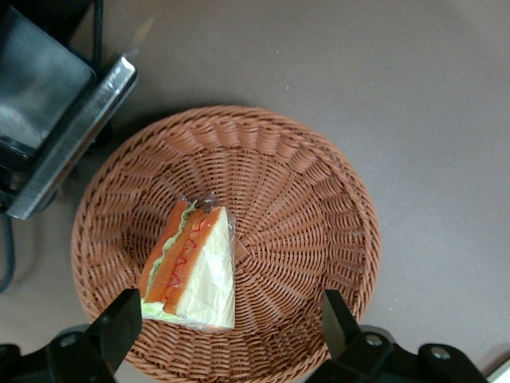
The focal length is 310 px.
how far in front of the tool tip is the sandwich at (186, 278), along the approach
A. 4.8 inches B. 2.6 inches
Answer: B
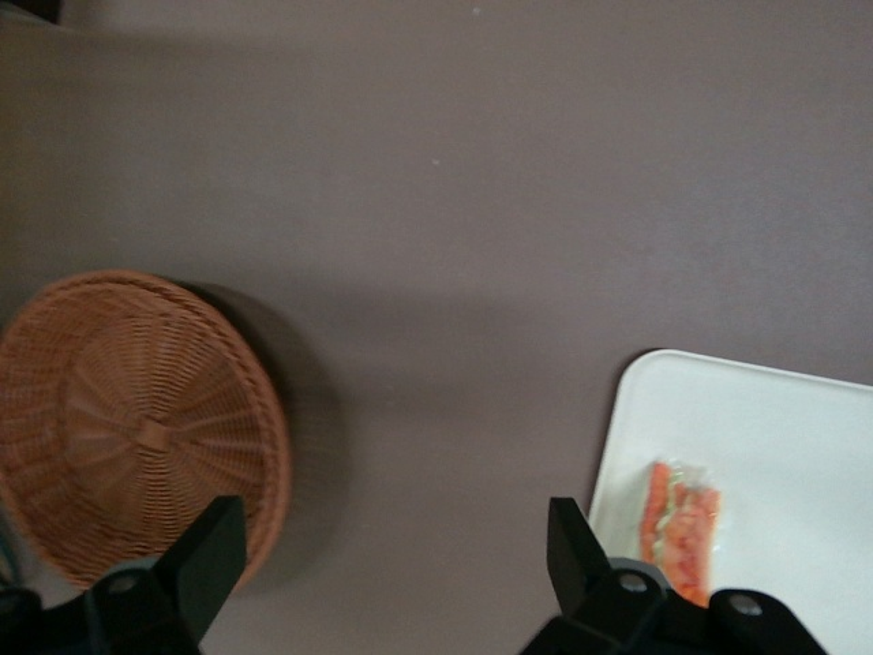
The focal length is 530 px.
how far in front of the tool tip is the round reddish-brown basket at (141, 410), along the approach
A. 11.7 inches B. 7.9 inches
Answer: A
